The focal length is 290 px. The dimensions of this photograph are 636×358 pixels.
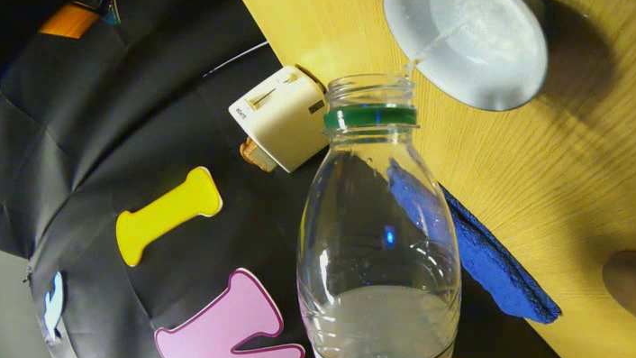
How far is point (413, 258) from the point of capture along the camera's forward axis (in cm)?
8.1

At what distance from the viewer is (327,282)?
0.09 metres

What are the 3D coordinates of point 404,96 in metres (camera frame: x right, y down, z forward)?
(0.027, -0.033, 0.094)

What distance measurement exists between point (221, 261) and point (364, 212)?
0.51 m

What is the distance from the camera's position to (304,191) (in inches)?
22.76

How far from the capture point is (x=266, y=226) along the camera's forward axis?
54.6 cm

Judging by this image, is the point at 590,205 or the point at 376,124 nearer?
the point at 376,124

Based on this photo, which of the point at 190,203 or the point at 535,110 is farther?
the point at 190,203

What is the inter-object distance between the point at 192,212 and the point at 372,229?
0.60m

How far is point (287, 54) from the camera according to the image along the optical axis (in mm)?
576

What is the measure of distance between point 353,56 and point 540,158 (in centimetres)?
26.3

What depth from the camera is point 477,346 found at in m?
0.34

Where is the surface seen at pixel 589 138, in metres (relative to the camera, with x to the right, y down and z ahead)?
(0.125, -0.032, 0.094)

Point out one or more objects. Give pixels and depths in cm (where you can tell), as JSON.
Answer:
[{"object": "bottle", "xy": [378, 283], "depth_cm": 7.9}, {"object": "table", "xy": [622, 175], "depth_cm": 8.1}, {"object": "toaster", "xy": [280, 116], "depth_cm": 50.4}, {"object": "cup", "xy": [466, 34]}, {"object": "blue cloth", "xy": [495, 266]}]

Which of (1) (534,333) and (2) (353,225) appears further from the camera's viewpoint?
(1) (534,333)

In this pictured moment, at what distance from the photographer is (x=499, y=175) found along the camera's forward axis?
203 millimetres

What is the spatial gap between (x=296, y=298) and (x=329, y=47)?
1.444 ft

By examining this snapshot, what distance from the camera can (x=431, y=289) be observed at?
79 millimetres
